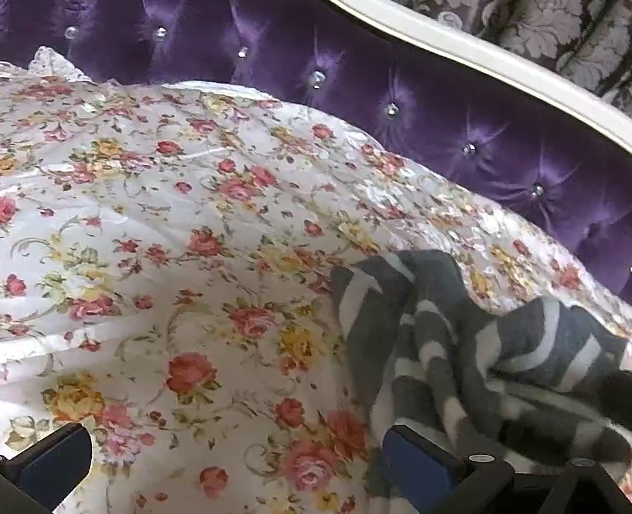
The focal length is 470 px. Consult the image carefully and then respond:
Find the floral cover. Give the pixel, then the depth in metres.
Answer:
[5,255], 0.225 metres

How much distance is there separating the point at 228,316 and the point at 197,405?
0.192 feet

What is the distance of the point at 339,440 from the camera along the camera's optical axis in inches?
8.50

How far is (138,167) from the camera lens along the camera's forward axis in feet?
1.086

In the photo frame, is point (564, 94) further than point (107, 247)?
Yes

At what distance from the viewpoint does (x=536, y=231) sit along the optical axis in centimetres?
50.2

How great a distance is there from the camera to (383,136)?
0.522 m

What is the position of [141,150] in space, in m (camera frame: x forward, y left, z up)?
(0.351, 0.136, 0.089)

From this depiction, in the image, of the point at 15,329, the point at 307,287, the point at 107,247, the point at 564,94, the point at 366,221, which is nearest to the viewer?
the point at 15,329

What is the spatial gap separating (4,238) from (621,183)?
0.615 meters

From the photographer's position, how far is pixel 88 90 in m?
0.404

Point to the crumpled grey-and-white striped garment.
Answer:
[464,343]

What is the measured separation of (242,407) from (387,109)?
15.80 inches

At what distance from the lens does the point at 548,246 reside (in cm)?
49.9

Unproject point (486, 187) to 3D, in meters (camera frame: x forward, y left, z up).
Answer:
(0.515, -0.198, 0.083)

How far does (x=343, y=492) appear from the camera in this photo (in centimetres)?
19.7

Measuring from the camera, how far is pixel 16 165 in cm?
28.3

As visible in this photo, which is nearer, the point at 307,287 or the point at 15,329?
the point at 15,329
